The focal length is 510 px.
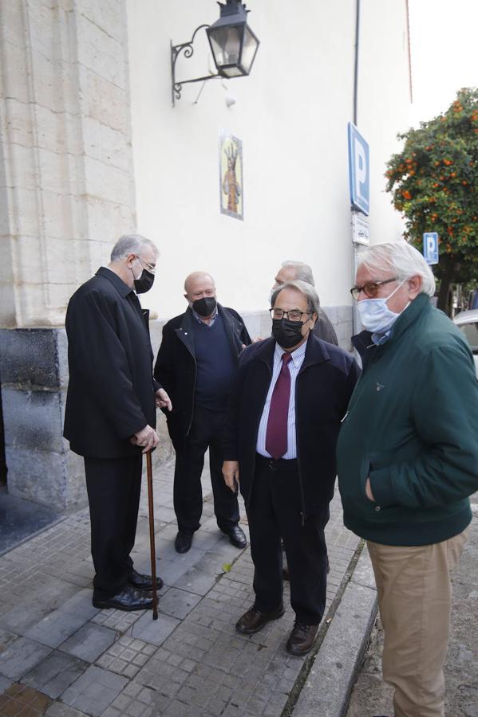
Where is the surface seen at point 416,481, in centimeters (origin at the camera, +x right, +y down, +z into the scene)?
(55, 38, 156)

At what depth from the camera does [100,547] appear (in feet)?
8.63

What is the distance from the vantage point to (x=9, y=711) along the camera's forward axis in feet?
6.70

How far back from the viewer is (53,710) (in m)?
2.05

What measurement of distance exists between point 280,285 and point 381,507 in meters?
1.16

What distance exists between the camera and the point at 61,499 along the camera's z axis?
12.3 feet

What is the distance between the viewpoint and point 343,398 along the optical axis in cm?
238

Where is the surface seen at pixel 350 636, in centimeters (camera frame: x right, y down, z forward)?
(56, 139, 255)

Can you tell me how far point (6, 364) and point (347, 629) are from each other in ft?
9.66

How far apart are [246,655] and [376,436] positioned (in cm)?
139

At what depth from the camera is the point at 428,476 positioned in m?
1.55

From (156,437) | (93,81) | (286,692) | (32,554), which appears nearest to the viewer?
(286,692)

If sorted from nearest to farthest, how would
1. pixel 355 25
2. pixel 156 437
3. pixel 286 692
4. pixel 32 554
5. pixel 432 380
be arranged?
pixel 432 380, pixel 286 692, pixel 156 437, pixel 32 554, pixel 355 25

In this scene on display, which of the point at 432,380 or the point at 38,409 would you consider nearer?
the point at 432,380

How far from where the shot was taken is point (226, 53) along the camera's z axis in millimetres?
4746

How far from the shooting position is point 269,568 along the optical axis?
254 cm

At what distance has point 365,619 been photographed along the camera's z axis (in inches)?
106

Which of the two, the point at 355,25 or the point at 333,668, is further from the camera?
the point at 355,25

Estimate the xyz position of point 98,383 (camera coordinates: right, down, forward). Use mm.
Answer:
(-671, 120, 2428)

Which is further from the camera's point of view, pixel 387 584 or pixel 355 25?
pixel 355 25

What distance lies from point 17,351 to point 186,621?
2.26 meters

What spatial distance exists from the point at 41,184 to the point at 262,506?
9.06 feet

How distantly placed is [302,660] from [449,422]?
1.52 m
